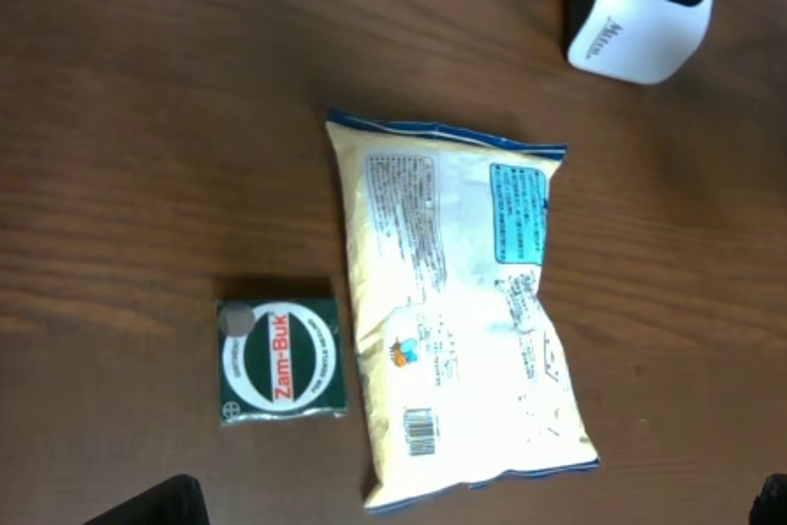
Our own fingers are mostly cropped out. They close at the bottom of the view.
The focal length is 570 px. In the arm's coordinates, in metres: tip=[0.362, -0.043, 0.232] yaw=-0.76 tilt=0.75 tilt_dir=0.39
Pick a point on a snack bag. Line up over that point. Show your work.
Snack bag: pixel (472, 411)
Where the gripper would land: (315, 452)
Gap right in the image: about 0.076 m
Gap up in the image: about 0.023 m
Image right, in the arm's axes = (cos(yaw), sin(yaw)) = (cos(-0.76), sin(-0.76)) = (0.725, -0.689)
Image up, in the arm's axes = (-sin(yaw), cos(yaw)) = (0.689, 0.725)
Move = gap right * image right + gap up * image up = 0.076 * (0.725, -0.689) + 0.023 * (0.689, 0.725) = (0.071, -0.036) m
Target = tip + move = (0.362, -0.043) + (0.071, -0.036) = (0.433, -0.079) m
Distance to move = sqrt(0.071^2 + (-0.036)^2) = 0.080 m
Lined up before moving (within 0.02 m)? 0.080 >= 0.02, so no
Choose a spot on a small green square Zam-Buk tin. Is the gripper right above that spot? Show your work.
Small green square Zam-Buk tin: pixel (280, 333)
Where the gripper would land: (315, 452)
Gap right in the image: about -0.024 m
Gap up in the image: about 0.060 m
Image right, in the arm's axes = (cos(yaw), sin(yaw)) = (cos(-0.76), sin(-0.76)) = (0.725, -0.689)
Image up, in the arm's axes = (-sin(yaw), cos(yaw)) = (0.689, 0.725)
Move = gap right * image right + gap up * image up = -0.024 * (0.725, -0.689) + 0.060 * (0.689, 0.725) = (0.024, 0.060) m
Target = tip + move = (0.362, -0.043) + (0.024, 0.060) = (0.386, 0.017) m
Distance to move = sqrt(0.024^2 + 0.060^2) = 0.065 m
Lined up (within 0.02 m)? 0.065 >= 0.02, so no
